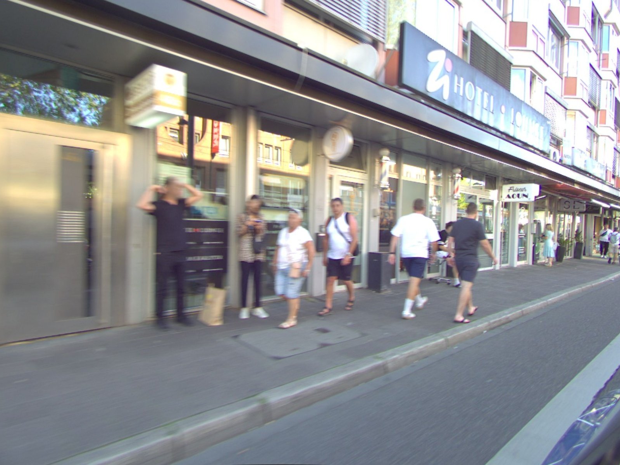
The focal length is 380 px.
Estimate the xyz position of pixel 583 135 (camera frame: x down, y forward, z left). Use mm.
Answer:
(-4258, 18436, -12362)

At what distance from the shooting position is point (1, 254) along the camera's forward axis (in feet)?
12.0

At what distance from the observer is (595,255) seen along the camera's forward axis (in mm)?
20860

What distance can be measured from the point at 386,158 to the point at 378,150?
1.04 ft

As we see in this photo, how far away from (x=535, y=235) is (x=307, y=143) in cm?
1229

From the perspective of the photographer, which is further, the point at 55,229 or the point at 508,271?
the point at 508,271

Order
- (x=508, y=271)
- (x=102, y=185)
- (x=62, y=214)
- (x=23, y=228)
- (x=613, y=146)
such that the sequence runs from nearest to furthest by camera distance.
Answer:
(x=23, y=228) < (x=62, y=214) < (x=102, y=185) < (x=508, y=271) < (x=613, y=146)

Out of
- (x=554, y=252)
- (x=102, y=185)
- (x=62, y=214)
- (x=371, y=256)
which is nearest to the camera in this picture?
(x=62, y=214)

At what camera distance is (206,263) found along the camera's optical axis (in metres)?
5.37

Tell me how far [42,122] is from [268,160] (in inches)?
174

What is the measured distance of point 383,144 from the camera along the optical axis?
801 cm

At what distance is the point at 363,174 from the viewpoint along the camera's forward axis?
7.93 metres

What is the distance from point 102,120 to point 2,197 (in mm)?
1335

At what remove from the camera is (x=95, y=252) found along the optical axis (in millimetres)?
4209

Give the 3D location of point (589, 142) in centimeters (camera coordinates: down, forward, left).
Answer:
(-410, 1910, -1304)

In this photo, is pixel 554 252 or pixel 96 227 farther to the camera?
pixel 554 252

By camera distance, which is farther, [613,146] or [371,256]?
[613,146]

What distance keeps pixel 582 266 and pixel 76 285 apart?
17.1 meters

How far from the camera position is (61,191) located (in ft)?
13.3

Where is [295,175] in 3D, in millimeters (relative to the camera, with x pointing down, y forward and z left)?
(-974, 6832, 274)

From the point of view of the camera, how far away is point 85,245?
13.8 feet

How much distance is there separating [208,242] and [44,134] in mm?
2346

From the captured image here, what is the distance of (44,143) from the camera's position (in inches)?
153
